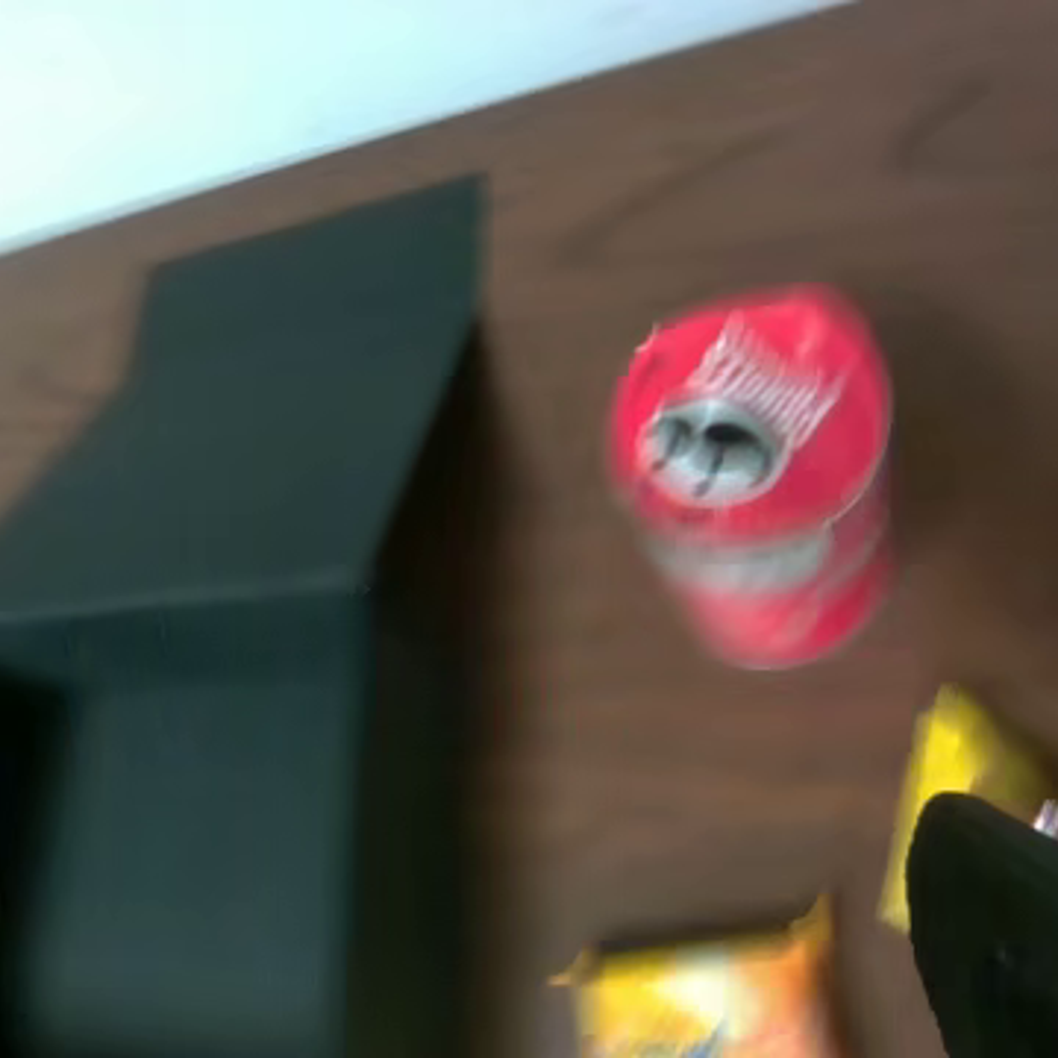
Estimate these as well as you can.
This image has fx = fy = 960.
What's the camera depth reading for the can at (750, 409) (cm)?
23.4 cm
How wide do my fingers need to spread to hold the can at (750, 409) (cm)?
6.2 cm
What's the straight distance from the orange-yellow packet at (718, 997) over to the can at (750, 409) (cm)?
15.6 cm
